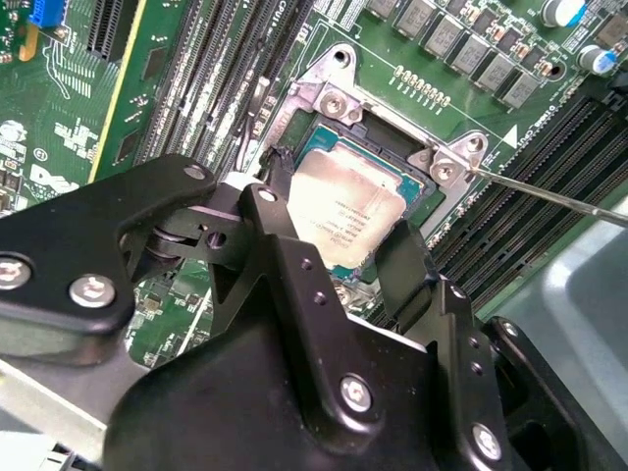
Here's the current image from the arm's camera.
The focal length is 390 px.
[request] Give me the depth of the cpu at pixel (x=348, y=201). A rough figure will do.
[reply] about 15 centimeters
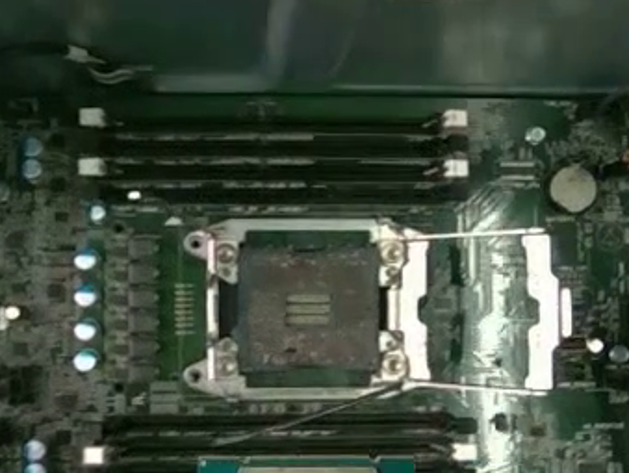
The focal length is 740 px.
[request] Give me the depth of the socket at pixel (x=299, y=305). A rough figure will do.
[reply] about 31 centimeters
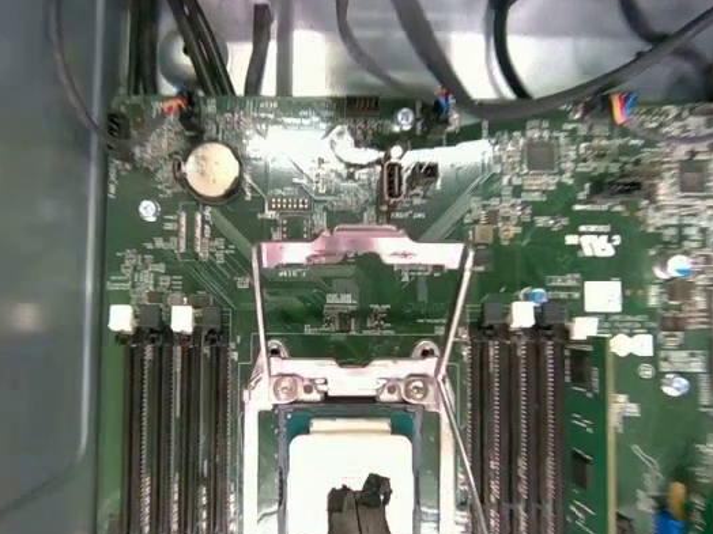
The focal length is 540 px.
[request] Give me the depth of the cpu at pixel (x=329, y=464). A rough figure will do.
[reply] about 19 centimeters
